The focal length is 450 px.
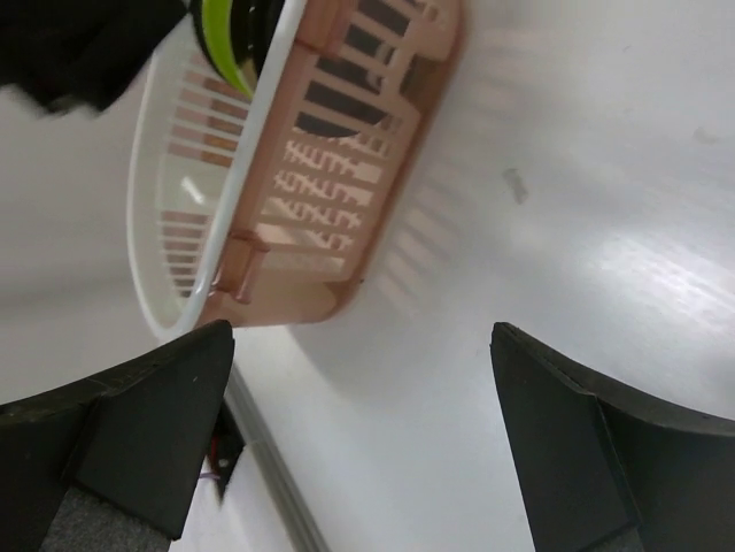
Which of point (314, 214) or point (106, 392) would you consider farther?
point (314, 214)

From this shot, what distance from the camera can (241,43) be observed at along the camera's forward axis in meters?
0.36

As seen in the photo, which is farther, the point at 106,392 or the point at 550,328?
the point at 550,328

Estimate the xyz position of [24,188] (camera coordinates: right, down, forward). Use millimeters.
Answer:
(-510, -122, 644)

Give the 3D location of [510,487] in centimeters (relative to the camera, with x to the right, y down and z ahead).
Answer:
(9.0, 14.5, 30.4)

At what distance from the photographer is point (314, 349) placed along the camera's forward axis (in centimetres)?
49.7

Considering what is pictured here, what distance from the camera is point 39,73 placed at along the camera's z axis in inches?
8.33

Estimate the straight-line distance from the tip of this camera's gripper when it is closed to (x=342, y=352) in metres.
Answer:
0.32

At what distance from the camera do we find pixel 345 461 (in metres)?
0.44

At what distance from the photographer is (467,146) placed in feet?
1.20

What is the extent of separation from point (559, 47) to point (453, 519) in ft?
1.15

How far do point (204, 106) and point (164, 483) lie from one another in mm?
546

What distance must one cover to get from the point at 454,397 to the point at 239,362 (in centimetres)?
38.1

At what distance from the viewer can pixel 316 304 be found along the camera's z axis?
425mm

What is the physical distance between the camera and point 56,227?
69.1 centimetres

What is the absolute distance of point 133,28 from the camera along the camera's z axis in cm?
23.7

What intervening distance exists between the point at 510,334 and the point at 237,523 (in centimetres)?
58.6

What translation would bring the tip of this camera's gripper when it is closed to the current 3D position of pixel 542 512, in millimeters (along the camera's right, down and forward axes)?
(44, 36, -47)

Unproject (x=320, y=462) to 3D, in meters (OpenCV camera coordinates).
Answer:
(-0.059, 0.197, 0.465)

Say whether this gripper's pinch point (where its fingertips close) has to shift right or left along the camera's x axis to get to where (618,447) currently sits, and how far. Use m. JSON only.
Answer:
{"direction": "right", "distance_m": 0.044}

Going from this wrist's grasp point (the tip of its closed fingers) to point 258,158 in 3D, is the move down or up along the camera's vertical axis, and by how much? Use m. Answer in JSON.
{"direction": "up", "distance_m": 0.096}

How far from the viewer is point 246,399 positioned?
0.60 metres

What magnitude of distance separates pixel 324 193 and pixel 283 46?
4.56 inches

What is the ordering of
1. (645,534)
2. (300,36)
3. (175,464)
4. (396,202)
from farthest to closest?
(396,202)
(300,36)
(175,464)
(645,534)

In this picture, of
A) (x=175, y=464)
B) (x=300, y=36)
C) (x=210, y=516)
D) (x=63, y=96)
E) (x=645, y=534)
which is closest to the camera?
(x=645, y=534)

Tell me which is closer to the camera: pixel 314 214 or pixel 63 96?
pixel 63 96

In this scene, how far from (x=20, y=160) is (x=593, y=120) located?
2.377 ft
